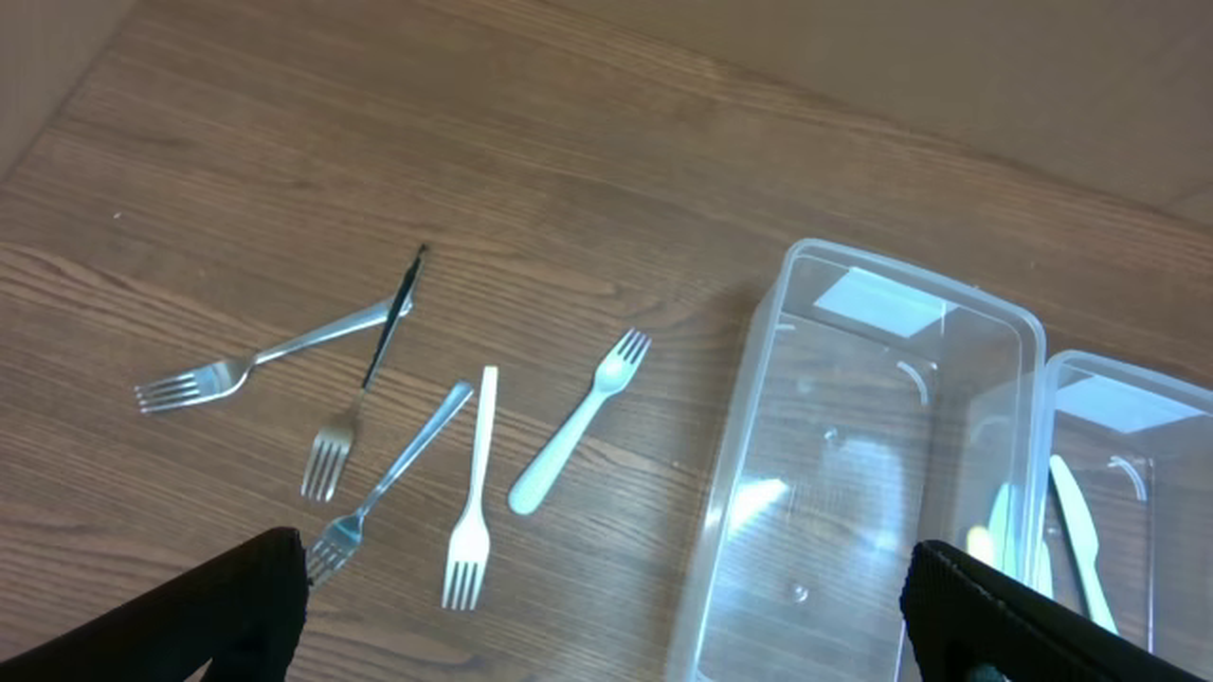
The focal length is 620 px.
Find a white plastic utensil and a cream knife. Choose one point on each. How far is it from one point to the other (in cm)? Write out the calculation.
White plastic utensil: at (616, 370), depth ≈ 47.0 cm
Cream knife: at (1081, 523), depth ≈ 47.3 cm
Gap in the image plane ≈ 38.0 cm
Depth gap = 47.3 - 47.0 = 0.3 cm
Total distance = √(gap in the image plane² + depth gap²) = √(38.0² + 0.3²) = 38.0 cm
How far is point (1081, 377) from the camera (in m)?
0.426
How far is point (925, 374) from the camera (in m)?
0.498
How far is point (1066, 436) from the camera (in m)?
0.495
